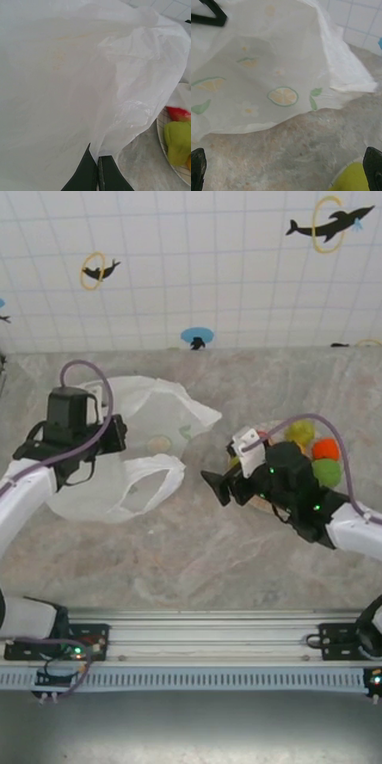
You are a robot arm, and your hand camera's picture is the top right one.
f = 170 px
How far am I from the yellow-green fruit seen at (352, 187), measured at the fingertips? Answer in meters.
0.131
